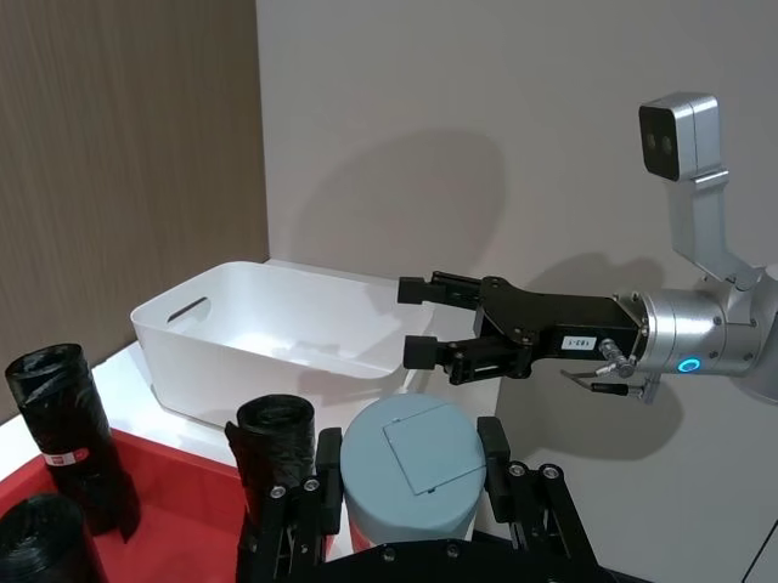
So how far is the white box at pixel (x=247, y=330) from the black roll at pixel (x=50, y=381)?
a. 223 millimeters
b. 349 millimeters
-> b
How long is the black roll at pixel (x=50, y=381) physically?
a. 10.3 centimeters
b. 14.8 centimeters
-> b
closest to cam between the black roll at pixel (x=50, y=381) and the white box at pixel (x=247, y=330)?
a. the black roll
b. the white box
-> a
